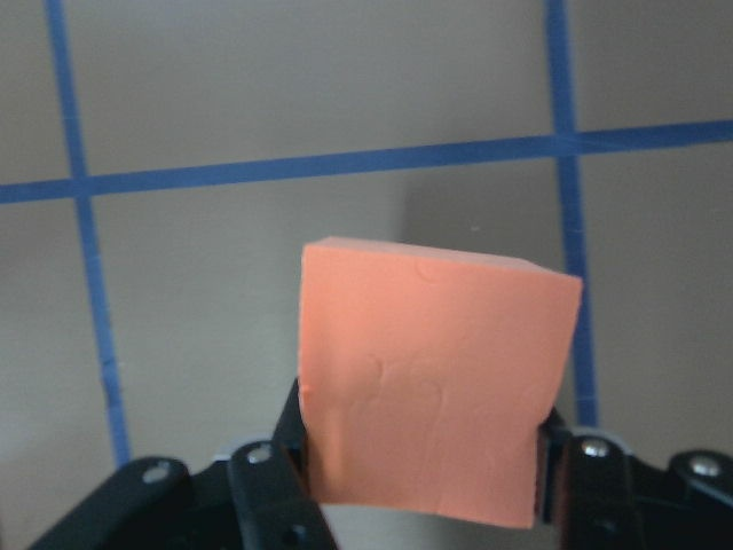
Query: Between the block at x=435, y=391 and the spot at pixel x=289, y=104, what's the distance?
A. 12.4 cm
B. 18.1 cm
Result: B.
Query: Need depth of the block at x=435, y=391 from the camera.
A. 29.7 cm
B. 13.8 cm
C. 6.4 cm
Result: B.
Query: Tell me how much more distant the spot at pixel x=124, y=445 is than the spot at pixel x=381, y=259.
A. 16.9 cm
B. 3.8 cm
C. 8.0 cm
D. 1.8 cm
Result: A.
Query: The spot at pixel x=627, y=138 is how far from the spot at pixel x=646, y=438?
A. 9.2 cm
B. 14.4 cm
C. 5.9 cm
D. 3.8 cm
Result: B.
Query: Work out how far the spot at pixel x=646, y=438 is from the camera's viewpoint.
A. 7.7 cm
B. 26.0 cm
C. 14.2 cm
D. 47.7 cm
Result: B.
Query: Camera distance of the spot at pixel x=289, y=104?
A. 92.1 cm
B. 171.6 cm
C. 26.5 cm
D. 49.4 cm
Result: C.
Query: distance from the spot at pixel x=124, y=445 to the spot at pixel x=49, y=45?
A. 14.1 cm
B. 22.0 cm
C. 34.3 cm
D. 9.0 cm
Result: B.
